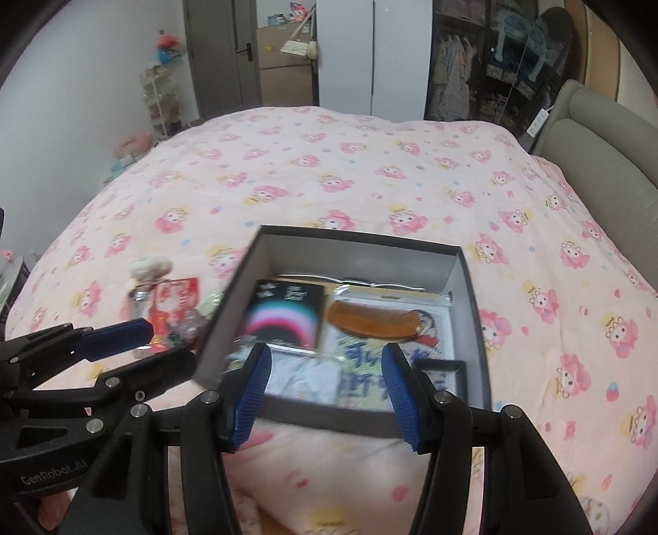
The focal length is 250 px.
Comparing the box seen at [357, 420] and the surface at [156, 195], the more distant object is the surface at [156, 195].
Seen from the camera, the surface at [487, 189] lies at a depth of 57cm.
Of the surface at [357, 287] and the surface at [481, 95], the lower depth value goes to the surface at [357, 287].
